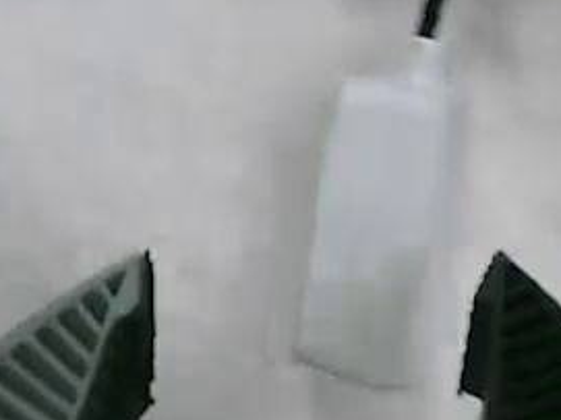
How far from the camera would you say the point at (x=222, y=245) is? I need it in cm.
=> 19.1
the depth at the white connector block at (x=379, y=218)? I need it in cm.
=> 17.0
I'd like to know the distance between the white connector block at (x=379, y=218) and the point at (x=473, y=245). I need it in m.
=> 0.019
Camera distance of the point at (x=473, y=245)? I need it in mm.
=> 175
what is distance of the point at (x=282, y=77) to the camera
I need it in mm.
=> 182
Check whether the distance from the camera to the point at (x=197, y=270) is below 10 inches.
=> Yes
